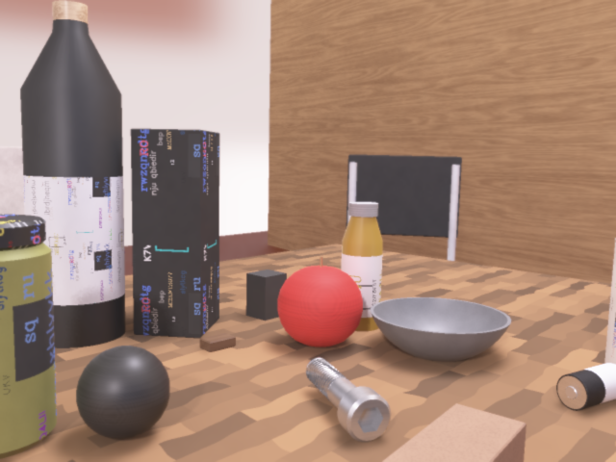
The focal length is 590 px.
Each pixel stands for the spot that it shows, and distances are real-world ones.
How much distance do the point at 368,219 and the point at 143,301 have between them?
0.778 ft

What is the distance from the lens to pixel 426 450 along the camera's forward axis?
30.1 cm

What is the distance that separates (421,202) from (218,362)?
1.80 m

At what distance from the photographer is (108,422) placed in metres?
0.35

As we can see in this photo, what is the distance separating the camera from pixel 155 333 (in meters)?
0.58

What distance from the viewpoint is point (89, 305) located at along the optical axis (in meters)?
0.54

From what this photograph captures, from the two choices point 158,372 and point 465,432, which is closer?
point 465,432

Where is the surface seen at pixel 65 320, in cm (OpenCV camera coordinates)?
(-21.9, 8.0, 53.6)

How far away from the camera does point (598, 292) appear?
82.4cm

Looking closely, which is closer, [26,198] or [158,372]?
[158,372]

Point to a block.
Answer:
[264, 294]

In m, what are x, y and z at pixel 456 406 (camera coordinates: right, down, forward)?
(0.089, 0.105, 0.356)

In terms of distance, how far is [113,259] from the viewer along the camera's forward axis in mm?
556

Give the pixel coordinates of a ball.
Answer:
(122, 392)

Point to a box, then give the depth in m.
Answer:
(175, 231), 0.566 m

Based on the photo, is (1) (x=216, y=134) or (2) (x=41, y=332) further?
(1) (x=216, y=134)

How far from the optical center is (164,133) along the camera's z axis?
556 millimetres

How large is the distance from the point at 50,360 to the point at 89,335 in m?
0.19

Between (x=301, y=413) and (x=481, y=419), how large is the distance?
0.13 m

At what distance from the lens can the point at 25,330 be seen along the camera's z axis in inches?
13.42

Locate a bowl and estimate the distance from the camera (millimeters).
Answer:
(440,320), 600 millimeters
